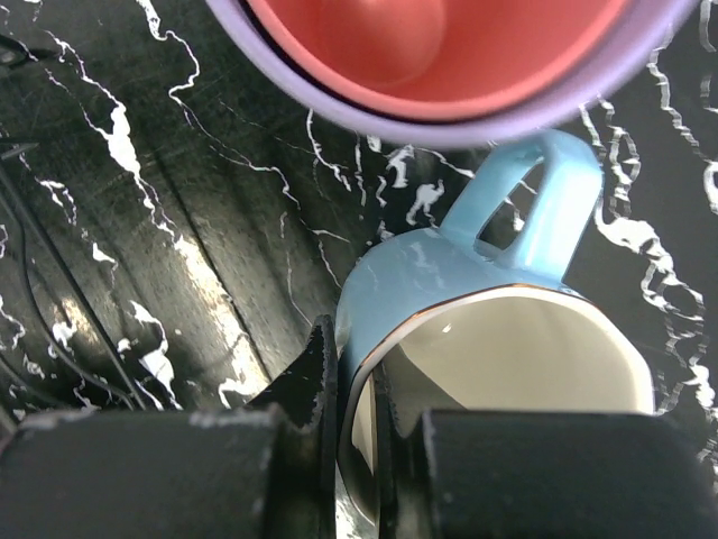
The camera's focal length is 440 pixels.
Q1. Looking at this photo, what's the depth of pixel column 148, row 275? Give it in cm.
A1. Approx. 20.9 centimetres

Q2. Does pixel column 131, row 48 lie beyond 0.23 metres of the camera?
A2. No

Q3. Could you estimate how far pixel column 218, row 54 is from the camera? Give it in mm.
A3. Approx. 182 millimetres

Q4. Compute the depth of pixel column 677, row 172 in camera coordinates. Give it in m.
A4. Approx. 0.207 metres

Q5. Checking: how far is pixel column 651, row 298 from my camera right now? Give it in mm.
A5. Approx. 227 millimetres

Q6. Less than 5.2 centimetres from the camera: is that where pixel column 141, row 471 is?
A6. Yes

